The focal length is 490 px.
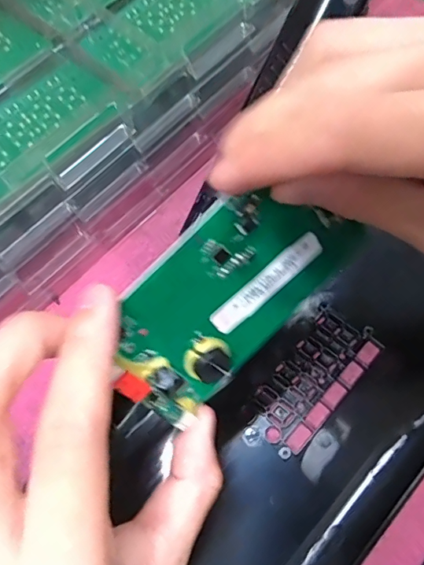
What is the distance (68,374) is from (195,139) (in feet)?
0.751

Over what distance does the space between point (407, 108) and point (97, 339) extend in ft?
0.340

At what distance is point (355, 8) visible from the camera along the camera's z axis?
27.2 centimetres

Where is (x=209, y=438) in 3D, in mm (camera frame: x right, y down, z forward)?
(-1, 59, 182)

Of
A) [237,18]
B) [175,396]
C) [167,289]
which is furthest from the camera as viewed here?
[237,18]

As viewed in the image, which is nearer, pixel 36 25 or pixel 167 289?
pixel 167 289

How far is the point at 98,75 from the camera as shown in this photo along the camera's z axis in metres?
0.302

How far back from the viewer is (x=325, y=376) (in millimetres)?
272

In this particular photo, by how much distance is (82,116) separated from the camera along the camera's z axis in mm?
290

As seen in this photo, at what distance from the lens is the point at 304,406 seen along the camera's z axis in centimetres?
26.4

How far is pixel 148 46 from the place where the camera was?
11.99 inches

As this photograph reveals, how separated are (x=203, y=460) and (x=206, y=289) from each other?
6.3 centimetres

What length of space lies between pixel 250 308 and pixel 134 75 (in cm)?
18.7

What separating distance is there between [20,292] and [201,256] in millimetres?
157

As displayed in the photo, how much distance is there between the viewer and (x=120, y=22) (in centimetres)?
31.6

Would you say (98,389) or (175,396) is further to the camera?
(175,396)

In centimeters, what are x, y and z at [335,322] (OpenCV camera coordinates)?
(7.2, 2.3, 28.2)

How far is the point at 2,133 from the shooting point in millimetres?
287

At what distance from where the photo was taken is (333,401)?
26.8cm

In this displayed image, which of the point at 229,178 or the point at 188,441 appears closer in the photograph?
the point at 229,178

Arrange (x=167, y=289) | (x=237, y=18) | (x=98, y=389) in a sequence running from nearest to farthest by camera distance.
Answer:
(x=98, y=389), (x=167, y=289), (x=237, y=18)

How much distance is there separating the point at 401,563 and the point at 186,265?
191 mm

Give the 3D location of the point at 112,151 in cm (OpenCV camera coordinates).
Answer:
(-5.6, -7.3, 27.8)
